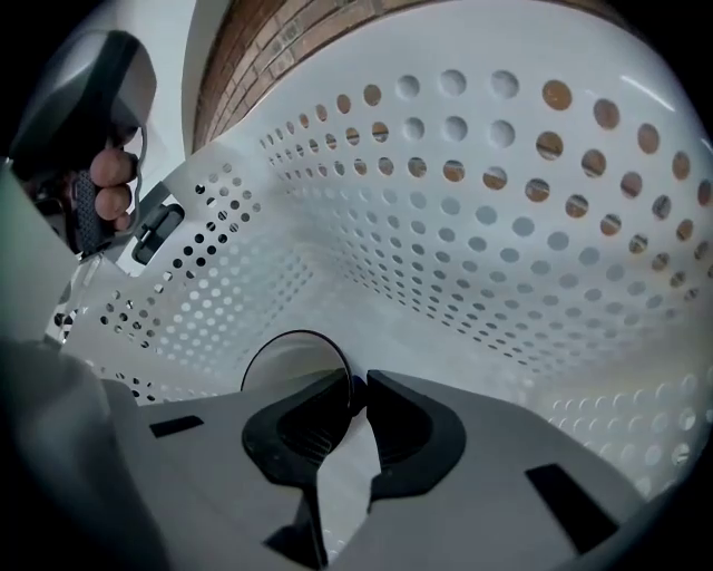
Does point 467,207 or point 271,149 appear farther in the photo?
point 271,149

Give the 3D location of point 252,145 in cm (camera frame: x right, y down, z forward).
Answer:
(-9.5, -12.9, 11.1)

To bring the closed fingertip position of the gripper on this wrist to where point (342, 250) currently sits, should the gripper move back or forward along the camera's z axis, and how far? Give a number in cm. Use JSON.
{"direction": "forward", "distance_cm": 6.6}

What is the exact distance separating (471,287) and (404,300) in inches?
3.05

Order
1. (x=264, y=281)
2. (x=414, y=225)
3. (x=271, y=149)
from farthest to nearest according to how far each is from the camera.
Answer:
(x=264, y=281) > (x=271, y=149) > (x=414, y=225)

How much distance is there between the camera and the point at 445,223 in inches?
2.97

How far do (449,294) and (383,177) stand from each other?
0.295 feet

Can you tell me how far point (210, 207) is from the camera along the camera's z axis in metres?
0.117

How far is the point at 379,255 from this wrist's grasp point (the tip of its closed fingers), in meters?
0.089

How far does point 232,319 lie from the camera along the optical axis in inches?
6.82

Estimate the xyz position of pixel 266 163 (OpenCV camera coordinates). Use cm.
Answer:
(-8.5, -11.7, 12.6)

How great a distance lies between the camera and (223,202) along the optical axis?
0.405 feet

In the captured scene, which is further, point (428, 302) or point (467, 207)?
point (428, 302)

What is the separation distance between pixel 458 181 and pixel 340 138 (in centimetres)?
6.4

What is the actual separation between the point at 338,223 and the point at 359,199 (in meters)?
0.042

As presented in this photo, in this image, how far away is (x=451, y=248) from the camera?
84mm

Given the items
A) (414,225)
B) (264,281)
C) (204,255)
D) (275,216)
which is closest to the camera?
(414,225)

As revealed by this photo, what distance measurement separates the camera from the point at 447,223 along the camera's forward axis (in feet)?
0.245

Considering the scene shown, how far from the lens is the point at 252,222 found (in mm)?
151

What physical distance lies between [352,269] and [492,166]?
0.528ft

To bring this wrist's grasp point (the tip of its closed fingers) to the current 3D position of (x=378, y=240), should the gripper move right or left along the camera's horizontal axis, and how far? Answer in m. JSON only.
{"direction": "right", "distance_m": 0.023}

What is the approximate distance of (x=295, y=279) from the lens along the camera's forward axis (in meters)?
0.215

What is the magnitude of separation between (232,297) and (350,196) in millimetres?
167

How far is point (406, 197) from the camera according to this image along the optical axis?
0.260 feet

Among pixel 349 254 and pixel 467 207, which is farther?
pixel 349 254

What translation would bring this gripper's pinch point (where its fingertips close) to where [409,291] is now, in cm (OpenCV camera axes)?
(5.4, -4.9, 4.1)

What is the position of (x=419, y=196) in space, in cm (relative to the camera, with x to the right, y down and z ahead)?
(3.1, -4.4, 7.4)
